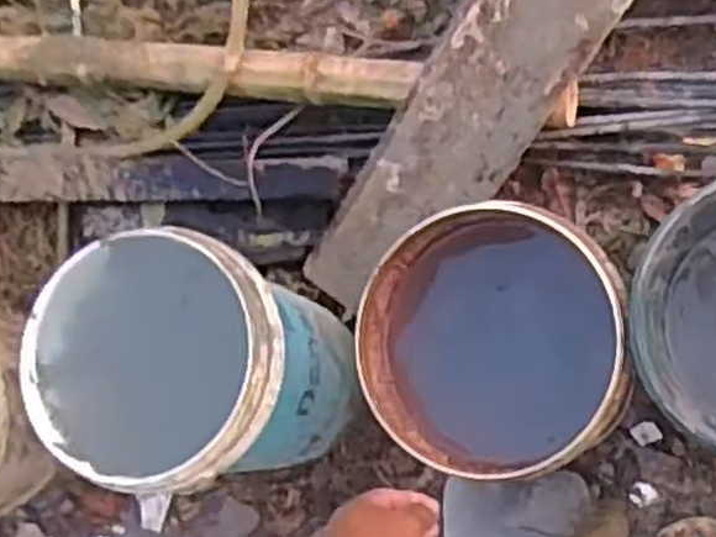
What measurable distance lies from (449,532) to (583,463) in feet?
0.73

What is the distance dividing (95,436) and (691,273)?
2.585 ft

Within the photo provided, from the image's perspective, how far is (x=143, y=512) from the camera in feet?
5.06

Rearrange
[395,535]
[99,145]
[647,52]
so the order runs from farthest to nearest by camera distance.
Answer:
1. [99,145]
2. [647,52]
3. [395,535]

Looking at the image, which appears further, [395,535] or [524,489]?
[524,489]

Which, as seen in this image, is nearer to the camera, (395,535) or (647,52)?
(395,535)

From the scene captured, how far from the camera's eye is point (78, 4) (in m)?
1.62

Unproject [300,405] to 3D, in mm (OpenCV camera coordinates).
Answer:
(-65, 181, 1257)

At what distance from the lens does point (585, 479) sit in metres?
1.27

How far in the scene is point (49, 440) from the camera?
3.944ft

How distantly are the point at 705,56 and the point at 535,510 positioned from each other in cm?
70.0

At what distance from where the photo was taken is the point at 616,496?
1.26 metres

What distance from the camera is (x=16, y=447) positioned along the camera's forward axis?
1.34 m

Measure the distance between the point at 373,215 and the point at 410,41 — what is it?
0.938 ft

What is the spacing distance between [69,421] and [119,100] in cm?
51.9

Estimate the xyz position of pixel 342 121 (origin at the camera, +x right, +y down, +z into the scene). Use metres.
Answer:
(-0.009, -0.216, 1.465)

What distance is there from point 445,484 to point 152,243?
50.6cm

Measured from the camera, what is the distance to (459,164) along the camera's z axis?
127.4cm

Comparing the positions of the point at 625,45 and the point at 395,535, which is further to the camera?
the point at 625,45

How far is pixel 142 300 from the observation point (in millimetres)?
1296

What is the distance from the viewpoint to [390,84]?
1282 millimetres

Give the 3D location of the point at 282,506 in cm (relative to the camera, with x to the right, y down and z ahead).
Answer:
(-10.4, 36.2, 144.8)

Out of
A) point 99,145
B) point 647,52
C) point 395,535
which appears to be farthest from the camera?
point 99,145
